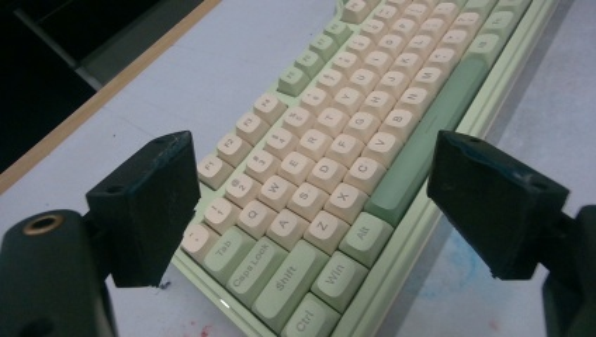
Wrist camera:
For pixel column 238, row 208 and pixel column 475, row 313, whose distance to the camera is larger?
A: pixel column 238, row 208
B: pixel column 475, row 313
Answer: A: pixel column 238, row 208
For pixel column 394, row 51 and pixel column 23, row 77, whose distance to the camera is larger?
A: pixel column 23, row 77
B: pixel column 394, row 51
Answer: A: pixel column 23, row 77
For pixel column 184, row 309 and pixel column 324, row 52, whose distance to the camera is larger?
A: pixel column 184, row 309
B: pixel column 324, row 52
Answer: B: pixel column 324, row 52
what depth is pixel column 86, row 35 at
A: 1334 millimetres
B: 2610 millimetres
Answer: A: 1334 millimetres
